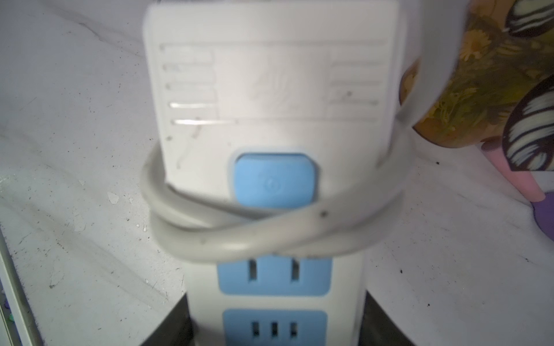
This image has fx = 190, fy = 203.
Range to the amber pot at pixel (x=468, y=98)?
(A) 10.8 cm
(B) 21.7 cm
B
The amber pot at pixel (x=468, y=98) to the point at (x=194, y=54), how far?
(A) 61.9 cm
(B) 129.7 cm
(C) 29.6 cm
C
From where this photo was taken, how far away is the power strip at pixel (x=270, y=90)?
(A) 2.4 cm
(B) 4.8 cm
B
